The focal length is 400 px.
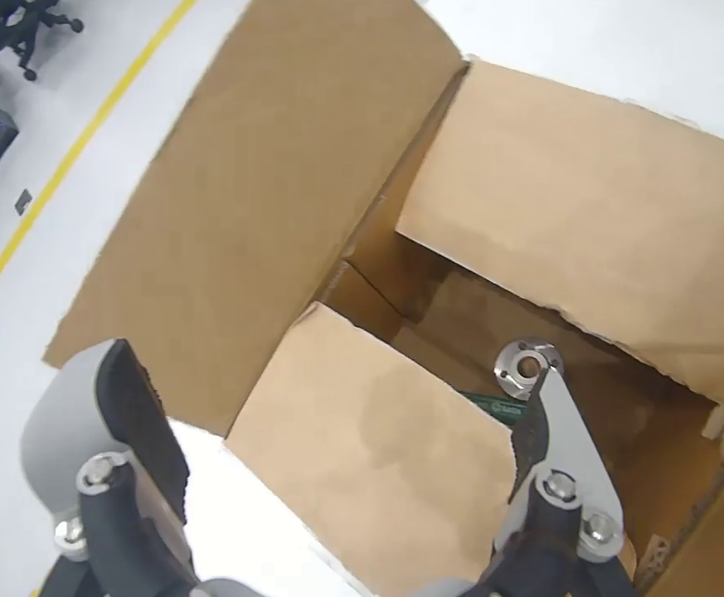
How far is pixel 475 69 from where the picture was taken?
0.269 meters

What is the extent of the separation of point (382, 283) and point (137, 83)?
2.029m

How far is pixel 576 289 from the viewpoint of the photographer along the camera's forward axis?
22.5 centimetres

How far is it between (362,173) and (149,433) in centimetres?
21.3

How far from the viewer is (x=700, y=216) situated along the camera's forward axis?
0.198m

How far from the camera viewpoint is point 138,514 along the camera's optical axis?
65 millimetres

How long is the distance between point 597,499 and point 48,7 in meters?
3.248

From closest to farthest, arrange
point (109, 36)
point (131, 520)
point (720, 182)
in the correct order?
point (131, 520) → point (720, 182) → point (109, 36)

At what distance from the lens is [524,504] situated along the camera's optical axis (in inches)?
2.99

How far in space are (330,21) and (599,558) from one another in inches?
10.51

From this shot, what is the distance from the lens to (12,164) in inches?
79.67

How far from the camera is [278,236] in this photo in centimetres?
25.3

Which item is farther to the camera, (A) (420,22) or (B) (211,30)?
(B) (211,30)

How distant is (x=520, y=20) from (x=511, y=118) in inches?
11.94

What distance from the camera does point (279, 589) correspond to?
36.8 cm

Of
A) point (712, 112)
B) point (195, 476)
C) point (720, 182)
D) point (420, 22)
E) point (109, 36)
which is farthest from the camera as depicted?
point (109, 36)

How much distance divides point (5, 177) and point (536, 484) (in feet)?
9.275

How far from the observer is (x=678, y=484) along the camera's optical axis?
19.6 cm

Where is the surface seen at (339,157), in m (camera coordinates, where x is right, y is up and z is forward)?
(-0.014, 0.086, 0.255)

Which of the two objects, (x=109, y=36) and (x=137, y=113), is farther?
(x=109, y=36)

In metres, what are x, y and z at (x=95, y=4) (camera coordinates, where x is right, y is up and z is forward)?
(-1.452, 1.617, 2.171)

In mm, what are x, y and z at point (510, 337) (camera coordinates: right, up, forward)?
(136, -36, 368)

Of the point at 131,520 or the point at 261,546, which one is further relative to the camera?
the point at 261,546
